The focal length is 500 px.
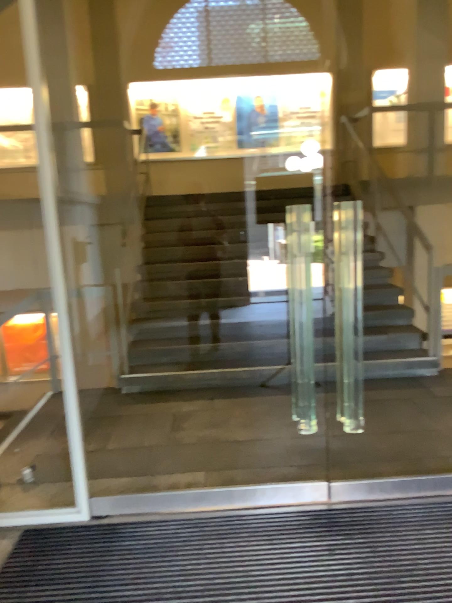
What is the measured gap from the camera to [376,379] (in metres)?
4.31

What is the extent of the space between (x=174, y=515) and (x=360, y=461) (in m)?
1.16

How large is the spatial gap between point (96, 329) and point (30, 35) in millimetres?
2706

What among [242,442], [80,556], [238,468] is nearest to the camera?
[80,556]

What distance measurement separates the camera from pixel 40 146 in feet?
7.38

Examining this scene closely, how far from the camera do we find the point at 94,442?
3363 millimetres

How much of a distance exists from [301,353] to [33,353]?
9.13 feet

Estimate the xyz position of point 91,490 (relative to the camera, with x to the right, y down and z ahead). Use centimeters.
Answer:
(-72, 105, 267)

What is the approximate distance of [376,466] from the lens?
287cm

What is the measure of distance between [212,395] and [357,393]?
47.5 inches

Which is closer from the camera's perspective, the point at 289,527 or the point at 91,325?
the point at 289,527

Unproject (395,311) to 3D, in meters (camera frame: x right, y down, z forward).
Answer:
(1.65, 0.16, 4.79)

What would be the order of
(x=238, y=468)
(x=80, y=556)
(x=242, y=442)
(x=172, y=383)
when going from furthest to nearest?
(x=172, y=383) → (x=242, y=442) → (x=238, y=468) → (x=80, y=556)

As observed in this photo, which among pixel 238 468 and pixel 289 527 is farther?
pixel 238 468

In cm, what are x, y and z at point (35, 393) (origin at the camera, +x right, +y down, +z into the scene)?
(-163, 85, 426)

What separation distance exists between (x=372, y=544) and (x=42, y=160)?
2.31 metres

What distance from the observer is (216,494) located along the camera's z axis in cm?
257

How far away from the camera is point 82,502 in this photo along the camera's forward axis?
2.52 metres

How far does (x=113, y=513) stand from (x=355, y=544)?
1.19 metres

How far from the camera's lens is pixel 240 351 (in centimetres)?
464

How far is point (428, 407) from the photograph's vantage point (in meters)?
3.67

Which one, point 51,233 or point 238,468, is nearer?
point 51,233

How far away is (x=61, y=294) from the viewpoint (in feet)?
7.70
